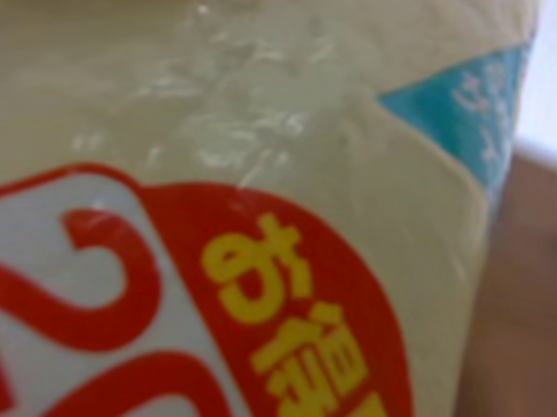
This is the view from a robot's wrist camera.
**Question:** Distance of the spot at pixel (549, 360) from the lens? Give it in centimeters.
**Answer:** 30.3 cm.

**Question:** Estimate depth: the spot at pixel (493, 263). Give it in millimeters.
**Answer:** 308 mm.

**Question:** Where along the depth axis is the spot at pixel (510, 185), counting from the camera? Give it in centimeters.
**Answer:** 33.2 cm.

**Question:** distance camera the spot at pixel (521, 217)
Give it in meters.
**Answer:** 0.328 m.

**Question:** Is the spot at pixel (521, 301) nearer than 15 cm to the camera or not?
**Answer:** No.

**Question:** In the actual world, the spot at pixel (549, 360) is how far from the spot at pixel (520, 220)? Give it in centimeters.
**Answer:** 11.3 cm.

